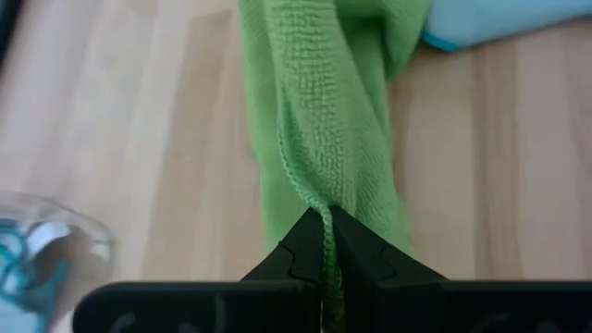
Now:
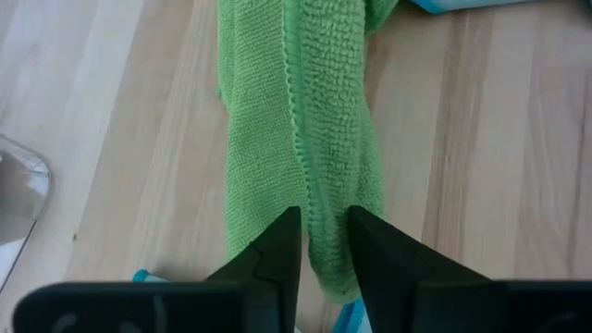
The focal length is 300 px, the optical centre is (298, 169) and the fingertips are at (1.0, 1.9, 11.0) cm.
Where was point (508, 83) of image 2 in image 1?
[542, 109]
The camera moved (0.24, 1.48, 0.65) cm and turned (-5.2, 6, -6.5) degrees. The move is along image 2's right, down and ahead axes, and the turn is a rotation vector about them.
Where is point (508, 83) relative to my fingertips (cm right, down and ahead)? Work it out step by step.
Same point in image 1: (542, 109)
Lens distortion: small
Corrected for the turn = (542, 109) rotated by (5.2, -6, 6.5) degrees = (504, 111)
Parallax in y = 111 − 83 = 28 px
Pixels from centre = 111 − 169 = -58 px
Depth = (focal length × move down − pixels from centre × move ahead) / parallax = (300 × 1.48 − (-58) × 0.65) / 28 = (444 − (-37.7)) / 28 = 481.7 / 28 = 17.2 cm
Right of the camera ≈ 12.2 cm
Down from the camera ≈ -5.0 cm
From the fingertips = (right, down, depth) − fingertips = (12.2, -5.0, 17.2) − (1.0, 1.9, 11.0) = (11.2, -6.9, 6.2) cm
Would closing now pinch that exact spot? no
